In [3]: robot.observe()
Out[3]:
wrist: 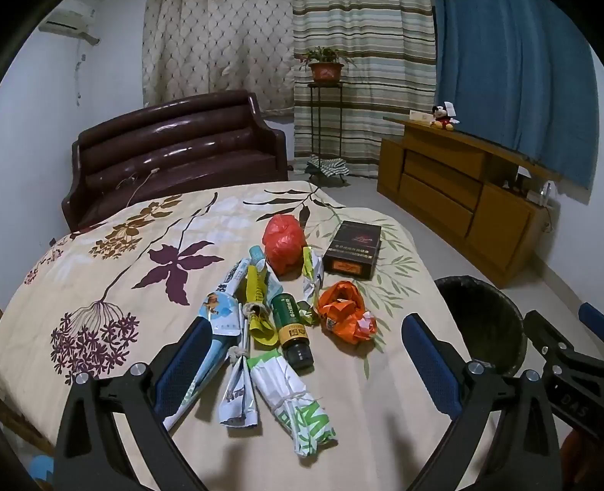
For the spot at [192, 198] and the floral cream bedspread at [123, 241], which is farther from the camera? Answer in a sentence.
Between the floral cream bedspread at [123, 241] and the spot at [192, 198], the one that lies farther from the camera is the spot at [192, 198].
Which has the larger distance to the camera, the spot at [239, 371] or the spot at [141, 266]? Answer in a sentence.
Of the spot at [239, 371] and the spot at [141, 266], the one with the larger depth is the spot at [141, 266].
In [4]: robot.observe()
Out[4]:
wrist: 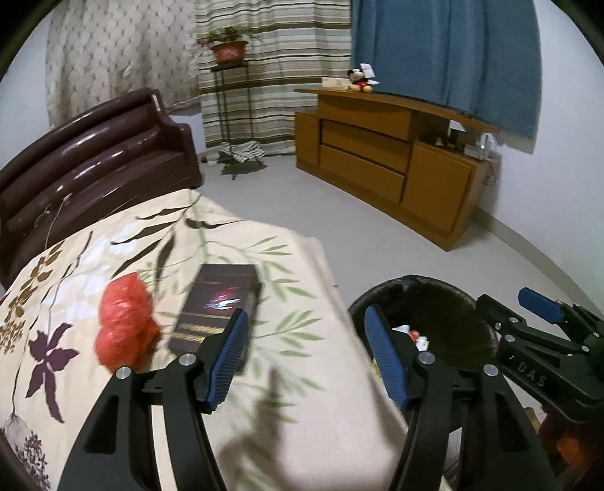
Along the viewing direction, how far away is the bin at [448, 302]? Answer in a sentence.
Measured from the camera, the bin at [448, 302] is 32.0 cm away.
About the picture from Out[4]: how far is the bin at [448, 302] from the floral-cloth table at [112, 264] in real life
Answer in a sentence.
The direct distance between the floral-cloth table at [112, 264] and the bin at [448, 302] works out to 50.4 cm.
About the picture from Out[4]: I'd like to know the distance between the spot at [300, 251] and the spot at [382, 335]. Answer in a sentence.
The vector from the spot at [300, 251] to the spot at [382, 335] has a length of 16.1 cm.
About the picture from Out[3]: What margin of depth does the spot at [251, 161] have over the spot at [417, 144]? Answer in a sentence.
The depth gap between the spot at [417, 144] and the farther spot at [251, 161] is 41.2 cm.
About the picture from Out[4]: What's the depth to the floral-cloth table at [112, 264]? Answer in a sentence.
The floral-cloth table at [112, 264] appears at a camera distance of 23.8 cm.
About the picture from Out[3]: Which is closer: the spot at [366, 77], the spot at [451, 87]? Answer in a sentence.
Of the spot at [366, 77] and the spot at [451, 87], nearest the camera position is the spot at [451, 87].
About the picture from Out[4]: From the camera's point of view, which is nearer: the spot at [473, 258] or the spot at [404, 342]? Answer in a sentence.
Between the spot at [473, 258] and the spot at [404, 342], the one that comes first in depth is the spot at [404, 342].
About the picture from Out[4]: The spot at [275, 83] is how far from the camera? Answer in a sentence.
The picture puts the spot at [275, 83] at a depth of 169.1 cm.
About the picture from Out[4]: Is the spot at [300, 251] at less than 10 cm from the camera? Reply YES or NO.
NO
